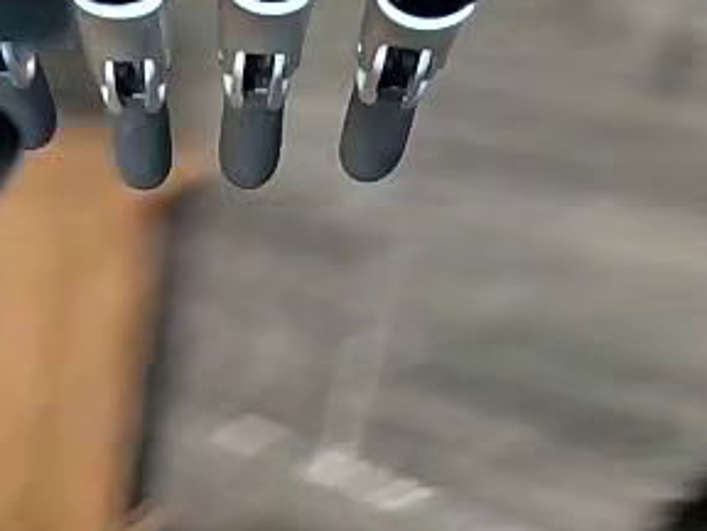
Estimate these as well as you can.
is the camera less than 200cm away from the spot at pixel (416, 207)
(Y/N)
Y

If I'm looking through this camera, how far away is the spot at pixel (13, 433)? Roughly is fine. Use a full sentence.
From the lens, the spot at pixel (13, 433) is about 64cm away.

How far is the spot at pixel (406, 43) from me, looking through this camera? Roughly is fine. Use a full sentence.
The camera sees the spot at pixel (406, 43) at a depth of 13cm.

